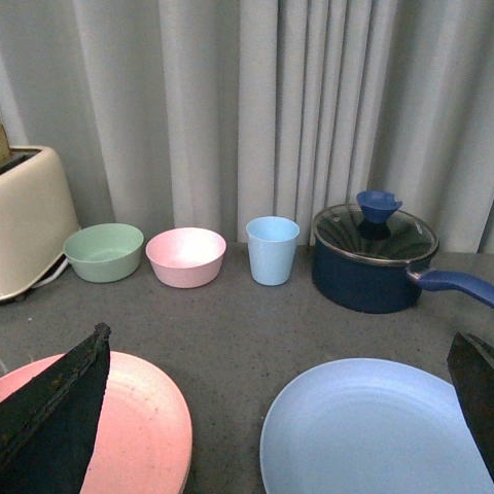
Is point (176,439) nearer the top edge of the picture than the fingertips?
No.
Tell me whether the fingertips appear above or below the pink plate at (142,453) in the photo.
The fingertips appear above the pink plate at (142,453) in the photo.
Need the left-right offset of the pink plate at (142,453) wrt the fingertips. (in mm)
My estimate is 95 mm left.
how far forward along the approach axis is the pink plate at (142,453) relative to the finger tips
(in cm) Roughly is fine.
The pink plate at (142,453): 14 cm.
